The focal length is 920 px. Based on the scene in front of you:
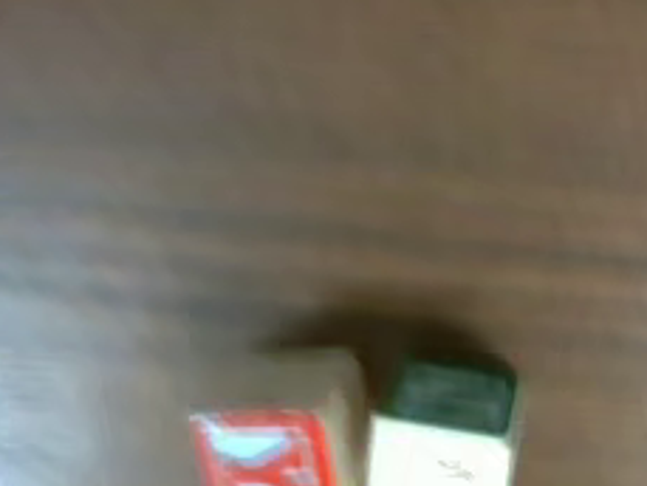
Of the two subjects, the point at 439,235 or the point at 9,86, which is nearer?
the point at 439,235

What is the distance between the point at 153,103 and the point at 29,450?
0.105m

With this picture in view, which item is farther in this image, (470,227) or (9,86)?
(9,86)

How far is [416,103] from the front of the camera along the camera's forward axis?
20.4cm

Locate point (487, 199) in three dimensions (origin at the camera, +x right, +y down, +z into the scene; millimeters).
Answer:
(37, -10, 206)

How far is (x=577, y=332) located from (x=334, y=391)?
0.058 metres

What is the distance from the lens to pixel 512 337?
21.4 cm

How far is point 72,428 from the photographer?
259 millimetres

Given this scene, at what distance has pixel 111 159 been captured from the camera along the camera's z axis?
23.0 cm

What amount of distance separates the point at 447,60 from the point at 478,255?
0.044m

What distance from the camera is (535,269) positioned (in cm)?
20.7

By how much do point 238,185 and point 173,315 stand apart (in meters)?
0.039

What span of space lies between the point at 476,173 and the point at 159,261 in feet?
0.264

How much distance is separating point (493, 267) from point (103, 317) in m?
0.099

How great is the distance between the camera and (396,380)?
21.3cm

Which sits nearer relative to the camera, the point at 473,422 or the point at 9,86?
the point at 473,422

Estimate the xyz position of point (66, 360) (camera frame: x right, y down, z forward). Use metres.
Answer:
(-0.063, 0.030, 0.252)

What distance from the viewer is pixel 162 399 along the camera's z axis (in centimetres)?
24.8

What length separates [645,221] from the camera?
0.644 feet

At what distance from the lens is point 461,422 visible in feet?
0.637

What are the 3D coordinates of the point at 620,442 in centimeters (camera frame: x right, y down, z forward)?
(7.2, 4.9, 21.4)
